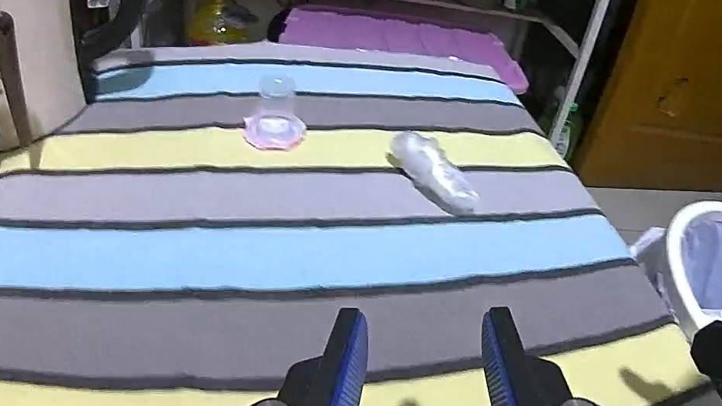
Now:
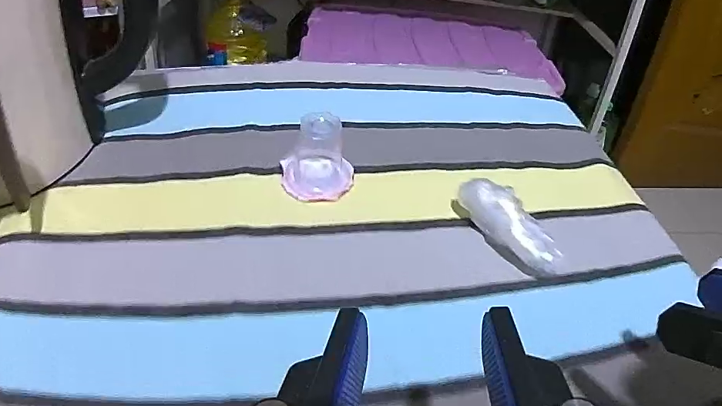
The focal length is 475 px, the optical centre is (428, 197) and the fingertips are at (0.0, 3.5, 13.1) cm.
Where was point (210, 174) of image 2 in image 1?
[185, 127]
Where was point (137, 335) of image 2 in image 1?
[114, 243]
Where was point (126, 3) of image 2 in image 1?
out of view
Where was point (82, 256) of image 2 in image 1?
[72, 185]
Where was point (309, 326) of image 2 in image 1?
[256, 239]
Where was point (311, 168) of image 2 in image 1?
[270, 125]
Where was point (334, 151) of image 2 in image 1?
[289, 111]
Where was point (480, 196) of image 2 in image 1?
[407, 145]
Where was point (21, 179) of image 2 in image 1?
[27, 122]
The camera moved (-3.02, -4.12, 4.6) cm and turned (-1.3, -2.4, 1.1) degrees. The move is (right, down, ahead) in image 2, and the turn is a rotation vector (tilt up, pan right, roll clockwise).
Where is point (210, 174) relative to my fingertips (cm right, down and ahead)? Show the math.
In image 1: (185, 127)
Lens distortion: too large to triangulate
Depth ≈ 28.0 cm
Right of the camera ≈ -13.9 cm
Down from the camera ≈ -1.5 cm
Offset = (right, down, depth) - fingertips = (-13.9, -1.5, 28.0) - (0.0, 3.5, 13.1) = (-13.9, -5.0, 14.9) cm
Is that point where the fingertips would close? no
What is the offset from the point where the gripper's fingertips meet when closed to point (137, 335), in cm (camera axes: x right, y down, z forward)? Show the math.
In image 1: (114, 243)
Lens distortion: too large to triangulate
Depth ≈ 18.6 cm
Right of the camera ≈ -13.7 cm
Down from the camera ≈ 6.5 cm
Offset = (right, down, depth) - fingertips = (-13.7, 6.5, 18.6) - (0.0, 3.5, 13.1) = (-13.7, 3.0, 5.5) cm
Is that point where the fingertips would close? no
